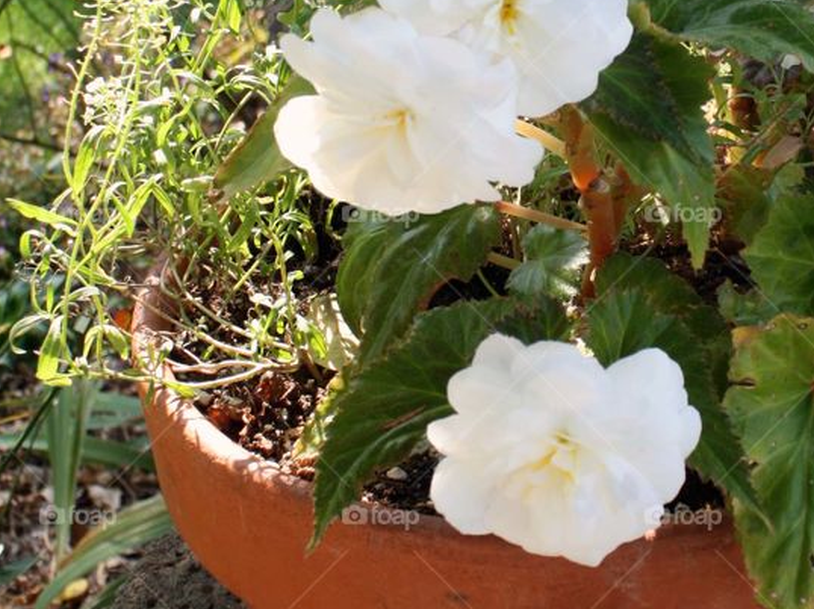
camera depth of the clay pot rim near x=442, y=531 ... 99.7 cm
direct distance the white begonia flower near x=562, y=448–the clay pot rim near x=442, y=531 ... 11.0 cm
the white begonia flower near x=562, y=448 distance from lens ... 90.8 cm
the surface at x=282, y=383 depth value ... 114.8 cm
